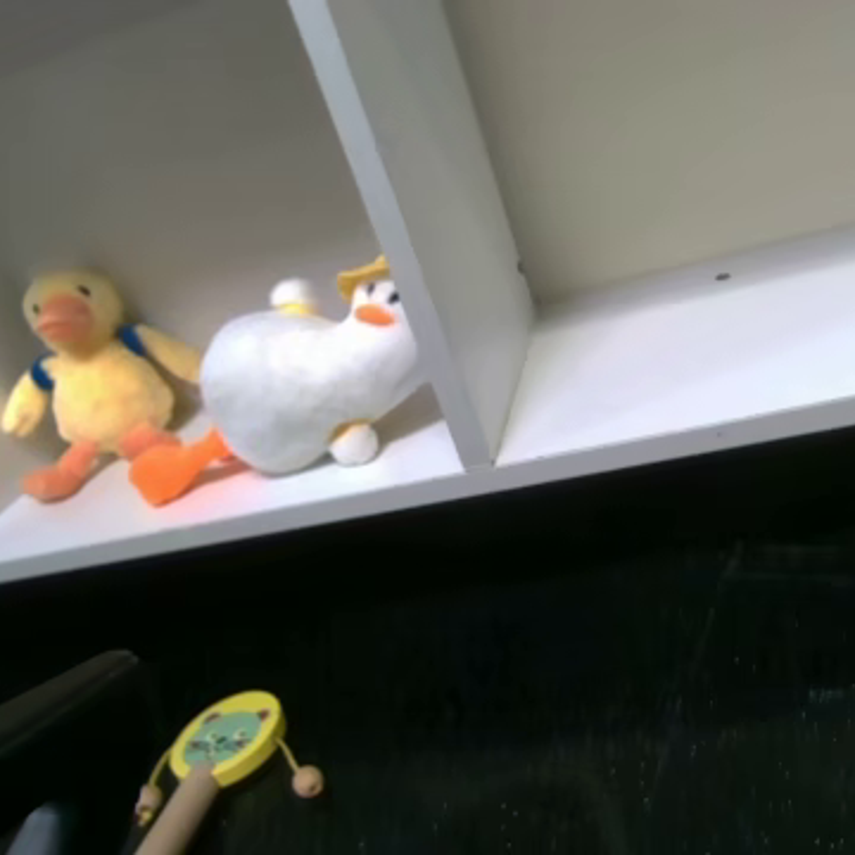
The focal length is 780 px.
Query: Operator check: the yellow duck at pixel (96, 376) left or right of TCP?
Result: left
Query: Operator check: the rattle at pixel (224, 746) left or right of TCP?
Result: left
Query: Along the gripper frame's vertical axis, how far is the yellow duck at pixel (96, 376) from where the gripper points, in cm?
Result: 10.8 down
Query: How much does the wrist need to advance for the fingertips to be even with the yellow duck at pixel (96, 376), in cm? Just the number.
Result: 33.0
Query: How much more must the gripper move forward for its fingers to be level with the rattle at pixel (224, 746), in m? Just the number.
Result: 0.151
